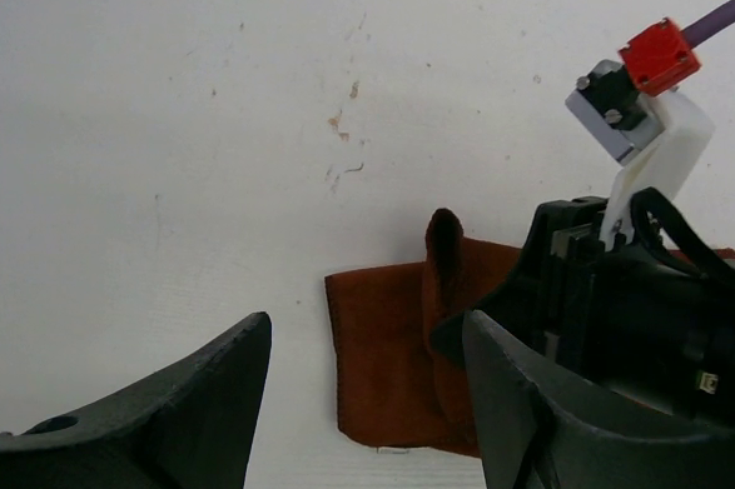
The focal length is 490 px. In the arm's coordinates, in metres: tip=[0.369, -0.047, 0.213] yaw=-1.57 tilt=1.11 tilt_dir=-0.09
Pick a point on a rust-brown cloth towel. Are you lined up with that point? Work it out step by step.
Rust-brown cloth towel: pixel (402, 397)
Going straight down, the gripper lands at: (330, 345)
Offset right in the picture ≈ 0.049 m
Offset up in the picture ≈ -0.035 m
Picture right, in the arm's axes = (cos(yaw), sin(yaw)) = (cos(-1.57), sin(-1.57)) = (0.001, -1.000)
Picture up, in the arm's axes = (-sin(yaw), cos(yaw)) = (1.000, 0.001)
Move = offset right · picture right + offset up · picture up = 0.049 · (0.001, -1.000) + (-0.035) · (1.000, 0.001) = (-0.035, -0.049) m
Target = tip + move = (0.369, -0.047) + (-0.035, -0.049) = (0.334, -0.096) m
Length of the move = √((-0.035)² + (-0.049)²) = 0.060 m
Lined up (within 0.02 m)? 0.060 ≥ 0.02, so no
